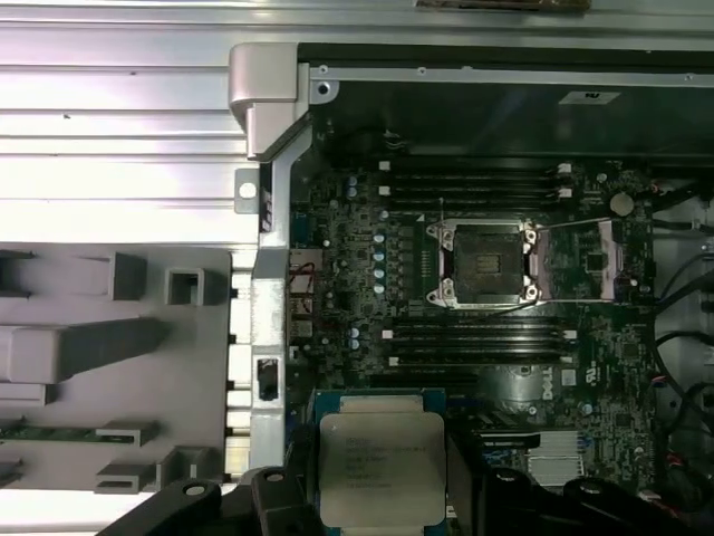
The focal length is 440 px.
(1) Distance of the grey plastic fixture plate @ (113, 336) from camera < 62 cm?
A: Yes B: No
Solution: A
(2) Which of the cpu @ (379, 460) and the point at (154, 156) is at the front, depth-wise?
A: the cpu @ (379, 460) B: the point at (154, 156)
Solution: A
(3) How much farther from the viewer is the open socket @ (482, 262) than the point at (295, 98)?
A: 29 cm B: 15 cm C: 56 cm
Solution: B
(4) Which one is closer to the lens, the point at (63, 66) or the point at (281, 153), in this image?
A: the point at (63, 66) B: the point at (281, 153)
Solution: B
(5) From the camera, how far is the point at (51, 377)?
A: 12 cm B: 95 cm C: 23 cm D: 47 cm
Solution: C
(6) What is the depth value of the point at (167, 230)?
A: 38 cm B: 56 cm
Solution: A
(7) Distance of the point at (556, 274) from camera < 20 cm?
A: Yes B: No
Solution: B
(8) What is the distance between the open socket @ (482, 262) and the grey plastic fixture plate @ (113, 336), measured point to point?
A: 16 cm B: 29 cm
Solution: B
